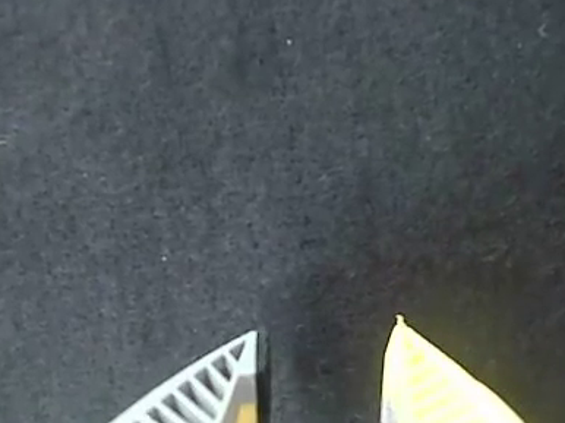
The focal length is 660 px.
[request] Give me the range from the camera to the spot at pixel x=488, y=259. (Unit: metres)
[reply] 0.121 m.
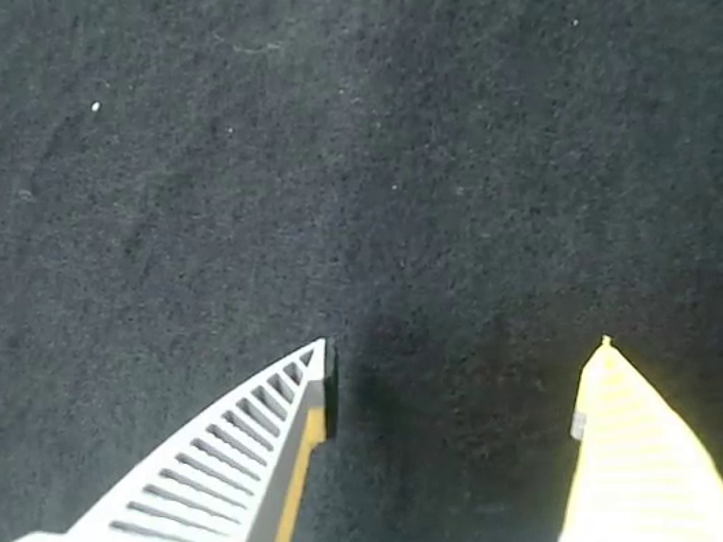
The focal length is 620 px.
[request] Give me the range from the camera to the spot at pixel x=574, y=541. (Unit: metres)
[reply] 0.073 m.
